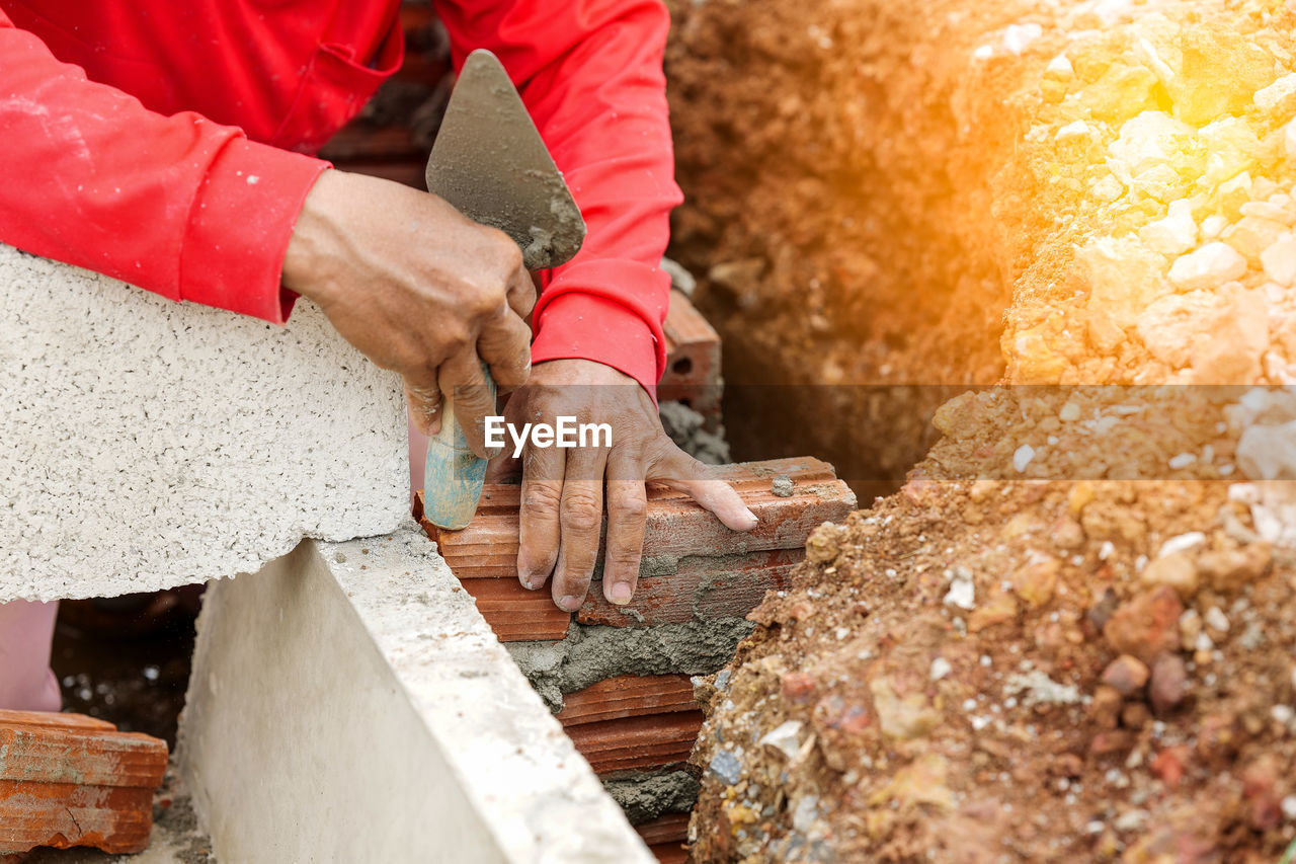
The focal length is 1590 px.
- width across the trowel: 6.5 centimetres
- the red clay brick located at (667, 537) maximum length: 19.6 centimetres
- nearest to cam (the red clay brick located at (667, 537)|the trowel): the trowel
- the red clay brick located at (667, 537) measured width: 6.7 centimetres
